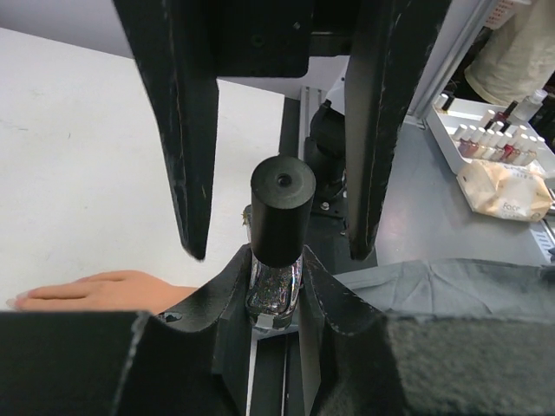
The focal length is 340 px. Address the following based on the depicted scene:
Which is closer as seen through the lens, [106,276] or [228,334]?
[228,334]

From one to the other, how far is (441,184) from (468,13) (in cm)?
34.0

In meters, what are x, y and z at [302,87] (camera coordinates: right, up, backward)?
(0.055, 0.302, -0.812)

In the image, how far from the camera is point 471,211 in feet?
2.116

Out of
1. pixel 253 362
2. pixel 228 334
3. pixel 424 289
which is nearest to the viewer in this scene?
pixel 228 334

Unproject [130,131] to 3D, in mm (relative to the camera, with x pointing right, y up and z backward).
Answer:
(-257, 142, -585)

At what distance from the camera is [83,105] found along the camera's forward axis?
604mm

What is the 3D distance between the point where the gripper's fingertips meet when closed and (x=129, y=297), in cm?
28.0

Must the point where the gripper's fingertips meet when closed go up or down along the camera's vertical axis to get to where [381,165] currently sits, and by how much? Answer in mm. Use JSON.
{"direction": "up", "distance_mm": 31}

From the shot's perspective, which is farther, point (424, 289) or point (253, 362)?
point (424, 289)

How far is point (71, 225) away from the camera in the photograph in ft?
1.463

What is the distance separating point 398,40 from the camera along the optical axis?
8.5cm

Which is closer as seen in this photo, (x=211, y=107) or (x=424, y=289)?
(x=211, y=107)

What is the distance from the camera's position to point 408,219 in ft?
1.944

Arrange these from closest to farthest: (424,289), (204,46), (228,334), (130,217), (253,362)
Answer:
(228,334) → (204,46) → (253,362) → (424,289) → (130,217)

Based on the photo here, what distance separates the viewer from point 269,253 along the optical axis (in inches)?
3.72

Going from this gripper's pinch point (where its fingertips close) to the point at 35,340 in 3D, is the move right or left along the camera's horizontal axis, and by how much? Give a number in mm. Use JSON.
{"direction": "left", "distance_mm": 22}

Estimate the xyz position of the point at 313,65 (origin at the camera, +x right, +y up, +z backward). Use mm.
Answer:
(79, 341, -781)

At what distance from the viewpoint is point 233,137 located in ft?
2.084

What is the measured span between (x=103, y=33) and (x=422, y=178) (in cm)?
74.9

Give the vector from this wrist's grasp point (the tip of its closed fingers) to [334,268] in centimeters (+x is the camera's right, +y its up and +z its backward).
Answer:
(8.0, -6.1, -33.7)

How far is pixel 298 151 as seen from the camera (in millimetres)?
649

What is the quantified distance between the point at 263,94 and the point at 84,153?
390 millimetres

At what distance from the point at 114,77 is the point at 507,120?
2.922 ft

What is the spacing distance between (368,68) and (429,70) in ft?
2.557

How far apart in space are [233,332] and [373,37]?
87 mm

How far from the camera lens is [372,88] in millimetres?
92
